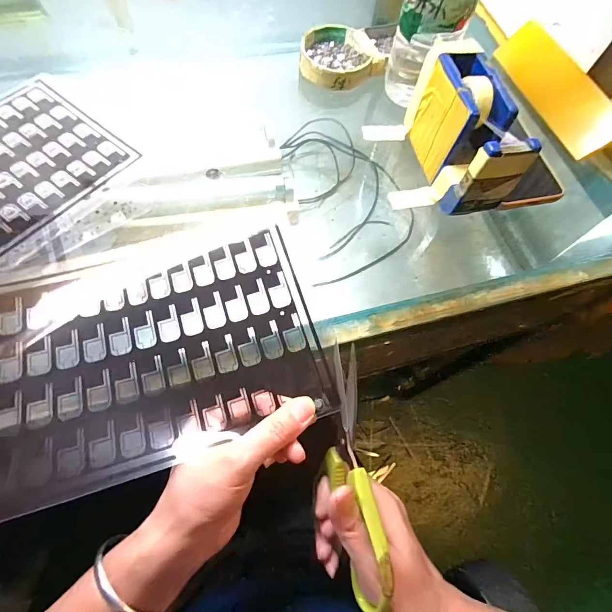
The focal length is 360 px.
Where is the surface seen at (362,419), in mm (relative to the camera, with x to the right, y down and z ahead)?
(160, 318, 1006)

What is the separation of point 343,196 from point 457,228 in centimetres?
18.1

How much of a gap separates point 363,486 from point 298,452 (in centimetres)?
4.5

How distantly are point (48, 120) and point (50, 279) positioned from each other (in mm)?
185

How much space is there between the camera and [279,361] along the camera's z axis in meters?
0.25

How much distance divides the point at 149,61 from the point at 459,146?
2.068 feet

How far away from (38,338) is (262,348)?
5.94 inches

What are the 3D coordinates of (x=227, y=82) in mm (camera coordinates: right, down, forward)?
(-160, -454, 726)

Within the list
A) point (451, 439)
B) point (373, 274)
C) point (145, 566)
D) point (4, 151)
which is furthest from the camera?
point (451, 439)

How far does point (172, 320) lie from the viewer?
0.26 m

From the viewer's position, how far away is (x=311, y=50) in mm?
422

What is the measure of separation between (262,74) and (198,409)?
71.5cm

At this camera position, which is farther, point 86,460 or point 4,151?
point 4,151

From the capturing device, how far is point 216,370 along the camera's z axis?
24.9 cm

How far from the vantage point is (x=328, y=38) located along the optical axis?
0.42 m

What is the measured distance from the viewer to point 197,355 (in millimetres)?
252

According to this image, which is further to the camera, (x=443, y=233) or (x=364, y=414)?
(x=364, y=414)

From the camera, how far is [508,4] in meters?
0.47

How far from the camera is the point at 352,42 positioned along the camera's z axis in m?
0.42

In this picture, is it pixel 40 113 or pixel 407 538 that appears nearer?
pixel 407 538

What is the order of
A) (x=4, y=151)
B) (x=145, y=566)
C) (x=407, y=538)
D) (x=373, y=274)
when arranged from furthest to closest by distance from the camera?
(x=373, y=274)
(x=4, y=151)
(x=407, y=538)
(x=145, y=566)

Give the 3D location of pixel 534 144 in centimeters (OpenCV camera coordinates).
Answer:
(17.2, -12.2, 26.9)

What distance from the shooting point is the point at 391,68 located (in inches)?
15.06
